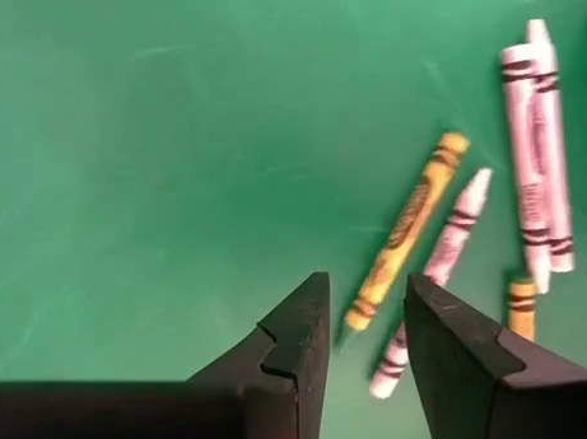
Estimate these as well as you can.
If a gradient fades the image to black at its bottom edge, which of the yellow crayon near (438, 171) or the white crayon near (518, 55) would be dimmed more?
The yellow crayon

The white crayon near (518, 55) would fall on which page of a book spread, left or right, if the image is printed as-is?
Right

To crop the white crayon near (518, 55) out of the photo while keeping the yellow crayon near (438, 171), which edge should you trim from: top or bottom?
Top

